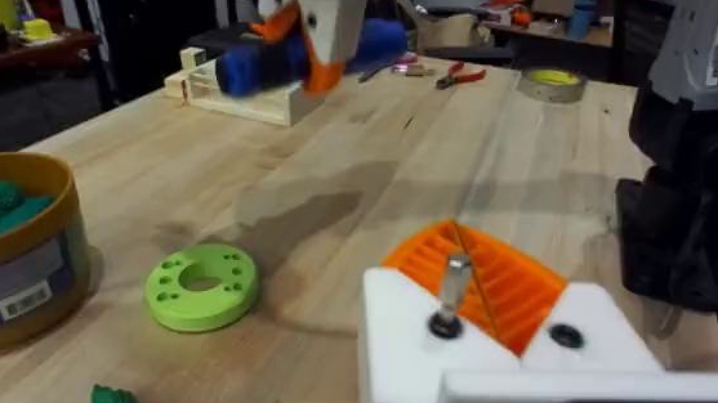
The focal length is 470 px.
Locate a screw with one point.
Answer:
(451, 286)

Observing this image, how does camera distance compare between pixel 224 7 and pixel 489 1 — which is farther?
pixel 224 7

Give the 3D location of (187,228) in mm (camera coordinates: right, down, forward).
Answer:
(-171, 27, 463)

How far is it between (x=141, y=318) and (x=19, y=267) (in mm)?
94

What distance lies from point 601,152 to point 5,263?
664 mm

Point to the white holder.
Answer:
(417, 352)

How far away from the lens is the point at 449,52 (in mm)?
1288

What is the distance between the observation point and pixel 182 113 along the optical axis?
0.700m

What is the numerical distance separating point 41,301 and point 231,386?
15.1 centimetres

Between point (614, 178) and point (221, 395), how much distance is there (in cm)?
51.3

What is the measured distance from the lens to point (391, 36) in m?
0.404

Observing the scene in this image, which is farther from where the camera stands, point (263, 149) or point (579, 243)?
point (263, 149)

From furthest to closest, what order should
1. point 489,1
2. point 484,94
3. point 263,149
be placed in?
point 489,1, point 484,94, point 263,149

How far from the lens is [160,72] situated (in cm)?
215.2

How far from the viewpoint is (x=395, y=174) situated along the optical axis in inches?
22.49

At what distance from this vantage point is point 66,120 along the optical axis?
268.5 centimetres

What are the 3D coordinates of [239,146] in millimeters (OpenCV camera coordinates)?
(-159, -74, 617)

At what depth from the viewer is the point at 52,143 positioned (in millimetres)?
605

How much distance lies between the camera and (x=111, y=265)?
0.413 metres
